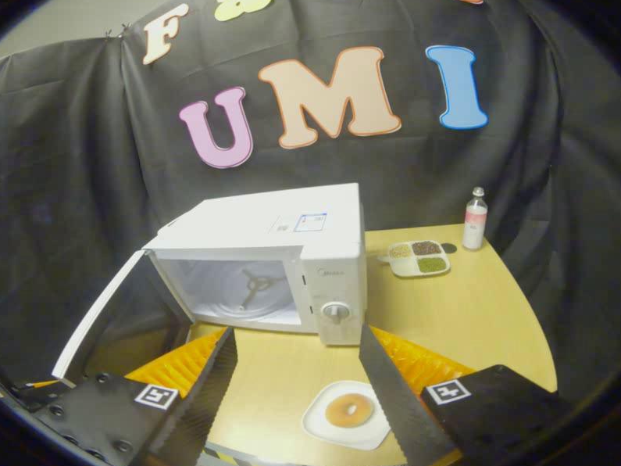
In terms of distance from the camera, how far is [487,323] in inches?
14.76

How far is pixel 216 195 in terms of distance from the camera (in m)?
0.85

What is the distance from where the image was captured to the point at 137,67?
542 millimetres

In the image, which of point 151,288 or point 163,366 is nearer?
point 163,366

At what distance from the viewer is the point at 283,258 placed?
36.5 centimetres

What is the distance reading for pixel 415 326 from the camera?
0.43 metres

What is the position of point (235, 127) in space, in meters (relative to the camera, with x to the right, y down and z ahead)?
(-0.232, -0.377, 0.692)

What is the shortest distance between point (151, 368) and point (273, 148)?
73.1 cm

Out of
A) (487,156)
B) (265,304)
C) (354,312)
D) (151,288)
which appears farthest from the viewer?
(487,156)

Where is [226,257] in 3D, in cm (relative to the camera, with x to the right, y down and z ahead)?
(-13.4, 4.6, 38.4)

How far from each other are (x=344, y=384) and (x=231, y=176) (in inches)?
29.65

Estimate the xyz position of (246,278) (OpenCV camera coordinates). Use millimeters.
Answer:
(-159, 131, 599)

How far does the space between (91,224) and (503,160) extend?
1.60 meters

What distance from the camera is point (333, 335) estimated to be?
1.326ft

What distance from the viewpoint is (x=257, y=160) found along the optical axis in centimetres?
74.6

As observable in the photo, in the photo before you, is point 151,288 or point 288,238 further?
point 151,288

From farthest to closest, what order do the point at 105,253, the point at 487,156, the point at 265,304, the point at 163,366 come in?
the point at 105,253 → the point at 487,156 → the point at 265,304 → the point at 163,366

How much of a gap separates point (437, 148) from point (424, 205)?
20.4 centimetres

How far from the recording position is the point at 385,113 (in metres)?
0.59

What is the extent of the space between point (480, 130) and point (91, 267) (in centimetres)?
145.3

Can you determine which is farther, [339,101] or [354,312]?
[339,101]

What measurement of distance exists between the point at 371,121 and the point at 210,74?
53.6 centimetres

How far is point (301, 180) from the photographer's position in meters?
0.76
